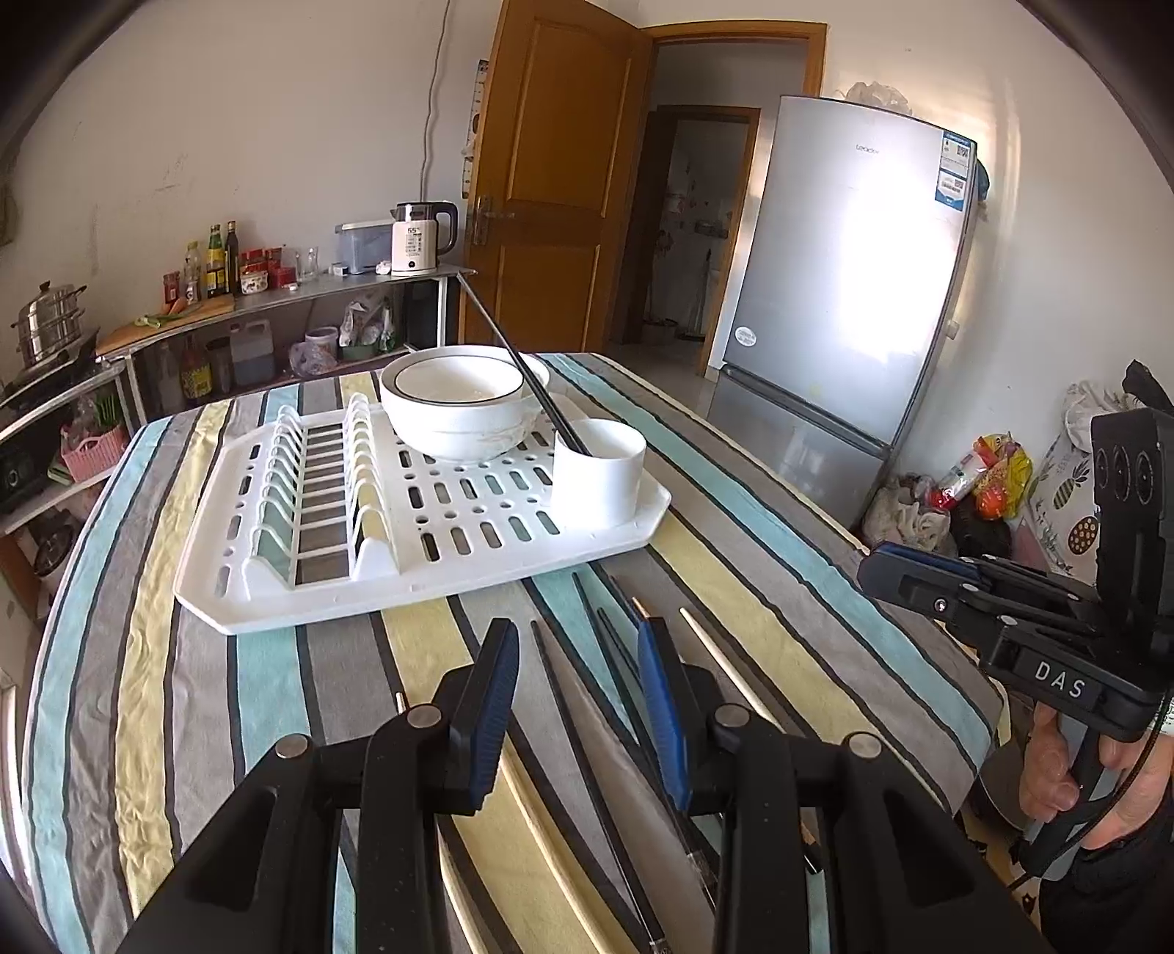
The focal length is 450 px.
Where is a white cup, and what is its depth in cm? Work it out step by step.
Location: (593, 494)
Edges: (553, 471), (639, 478)
Size in pixels = sqrt((639 - 553)^2 + (478 - 471)^2) = 86 px
True size: about 6.3 cm
Distance from the camera = focal length * true size / size in pixels = 450 * 6.3 / 86 = 33.0 cm
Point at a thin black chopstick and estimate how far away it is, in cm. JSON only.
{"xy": [560, 422], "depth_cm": 33.4}
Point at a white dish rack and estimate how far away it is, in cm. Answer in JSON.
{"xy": [320, 518], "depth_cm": 31.3}
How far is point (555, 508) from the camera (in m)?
0.354
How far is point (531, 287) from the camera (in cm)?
160.7
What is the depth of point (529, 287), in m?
1.596
